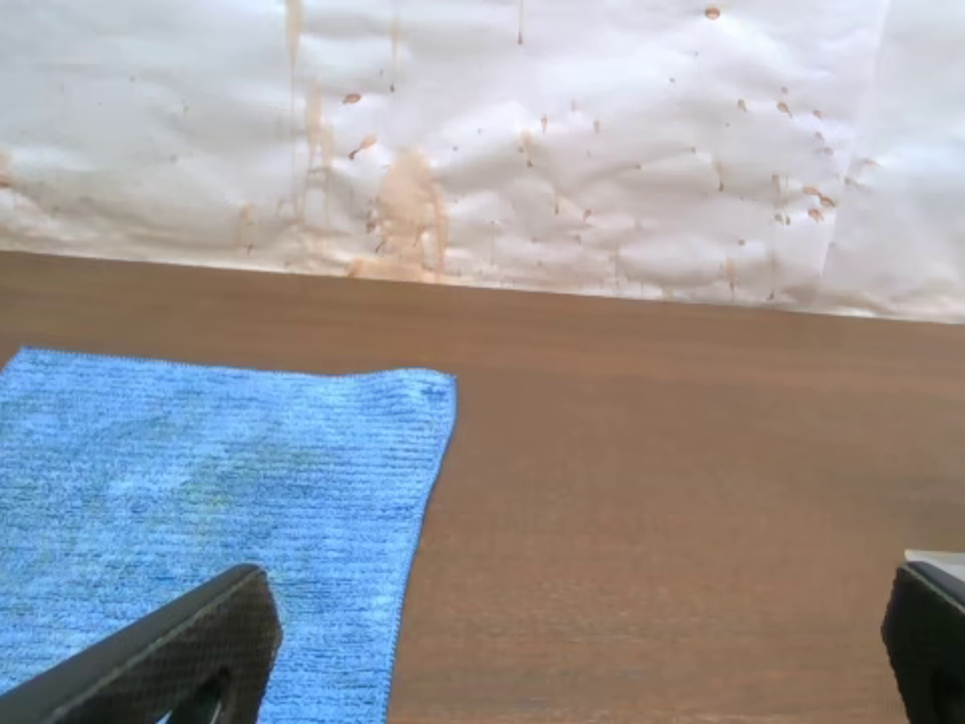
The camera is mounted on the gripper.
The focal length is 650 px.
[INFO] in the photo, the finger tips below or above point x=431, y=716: above
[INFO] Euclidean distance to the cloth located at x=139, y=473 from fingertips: 33.7cm
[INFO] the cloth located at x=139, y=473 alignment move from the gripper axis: 24.0cm left, 13.2cm down
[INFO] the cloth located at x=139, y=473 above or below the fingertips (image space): above
